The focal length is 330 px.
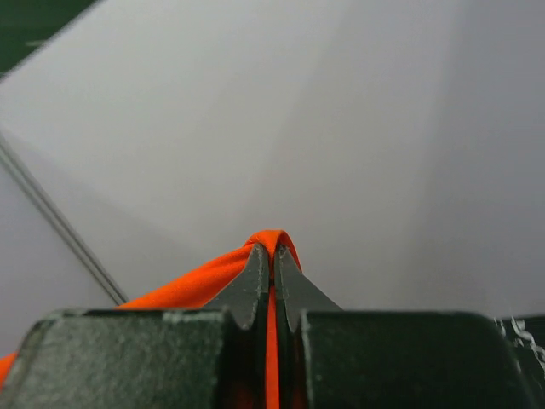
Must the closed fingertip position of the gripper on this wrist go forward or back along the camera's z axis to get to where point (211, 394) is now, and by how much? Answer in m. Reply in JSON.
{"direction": "back", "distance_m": 0.117}

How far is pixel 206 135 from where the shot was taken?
2.308 ft

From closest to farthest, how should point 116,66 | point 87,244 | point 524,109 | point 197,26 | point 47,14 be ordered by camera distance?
point 524,109 < point 197,26 < point 116,66 < point 87,244 < point 47,14

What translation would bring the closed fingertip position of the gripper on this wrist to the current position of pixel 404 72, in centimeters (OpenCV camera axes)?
(21.5, -24.6, 40.1)

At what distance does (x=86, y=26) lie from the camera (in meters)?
0.667

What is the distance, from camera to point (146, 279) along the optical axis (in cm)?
98.2

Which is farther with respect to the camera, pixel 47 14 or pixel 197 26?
pixel 47 14

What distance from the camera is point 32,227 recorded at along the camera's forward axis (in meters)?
0.879

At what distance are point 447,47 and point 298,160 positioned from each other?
0.314 meters

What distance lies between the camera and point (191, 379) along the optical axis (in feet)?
0.097

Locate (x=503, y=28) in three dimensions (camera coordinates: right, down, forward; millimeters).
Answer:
(338, -267, 490)

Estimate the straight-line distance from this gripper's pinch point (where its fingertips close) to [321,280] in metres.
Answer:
0.685

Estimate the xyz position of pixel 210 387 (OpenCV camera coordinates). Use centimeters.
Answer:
(-0.6, 1.7, 3.2)

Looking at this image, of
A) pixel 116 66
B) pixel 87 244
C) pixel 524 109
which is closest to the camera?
pixel 524 109

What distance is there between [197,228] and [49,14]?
5.992 feet

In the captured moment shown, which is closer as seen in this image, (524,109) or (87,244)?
(524,109)

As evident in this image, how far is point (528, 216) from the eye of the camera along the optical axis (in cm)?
60.4

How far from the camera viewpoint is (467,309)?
0.738m

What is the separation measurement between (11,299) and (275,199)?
685 millimetres

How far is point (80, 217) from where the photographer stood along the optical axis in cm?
93.0

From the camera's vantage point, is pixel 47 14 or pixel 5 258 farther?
pixel 47 14

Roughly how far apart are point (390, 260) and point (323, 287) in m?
0.180

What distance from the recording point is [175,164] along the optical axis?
758 mm

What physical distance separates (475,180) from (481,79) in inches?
6.85

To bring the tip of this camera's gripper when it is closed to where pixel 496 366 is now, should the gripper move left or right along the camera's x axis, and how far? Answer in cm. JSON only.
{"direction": "right", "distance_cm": 2.2}

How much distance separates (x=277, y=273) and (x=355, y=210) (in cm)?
60.8

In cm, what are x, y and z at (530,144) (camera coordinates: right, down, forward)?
(42.4, -10.6, 55.0)
